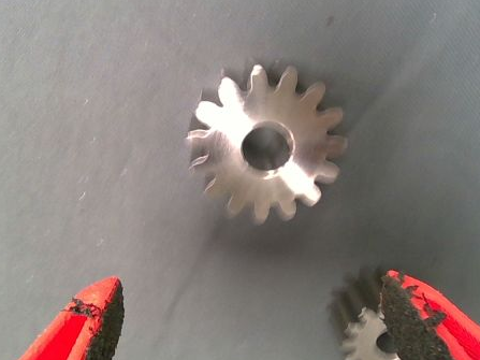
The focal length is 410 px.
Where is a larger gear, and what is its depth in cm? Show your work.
Position in the image: (267, 148)
Endpoints: (219, 195), (321, 82)
Span in the image = √((321 − 219)² + (195 − 82)²) = 152 px
True span ≈ 5.5 cm
Depth = focal length × true span / span in the image = 410 × 5.5 / 152 = 14.8 cm
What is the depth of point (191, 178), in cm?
15.8
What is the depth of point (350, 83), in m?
0.149
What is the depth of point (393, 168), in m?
0.160
